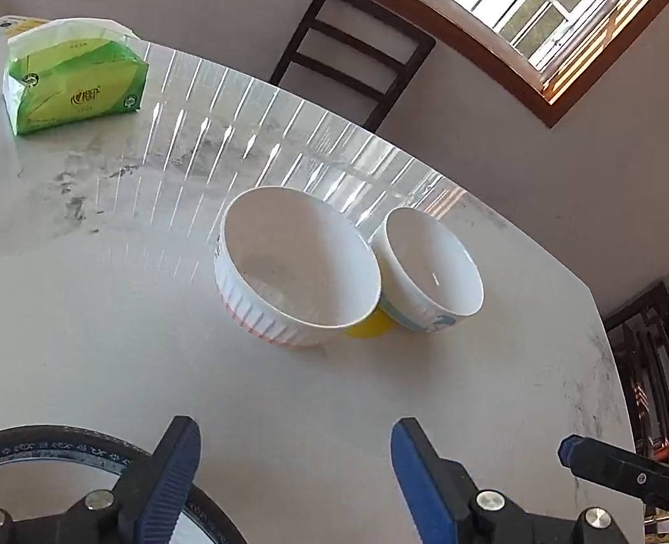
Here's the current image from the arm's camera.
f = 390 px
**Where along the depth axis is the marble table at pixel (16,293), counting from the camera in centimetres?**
19.1 cm.

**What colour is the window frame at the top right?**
The window frame is brown.

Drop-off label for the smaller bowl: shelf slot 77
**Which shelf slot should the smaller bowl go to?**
Shelf slot 77

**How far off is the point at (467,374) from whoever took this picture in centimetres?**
37.4 cm.

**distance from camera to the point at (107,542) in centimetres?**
5.3 cm.

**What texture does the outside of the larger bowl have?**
Ridged, with raised ribs

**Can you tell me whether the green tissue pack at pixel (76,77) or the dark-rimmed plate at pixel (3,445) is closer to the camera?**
The dark-rimmed plate.

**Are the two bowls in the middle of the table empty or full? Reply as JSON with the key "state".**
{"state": "empty"}

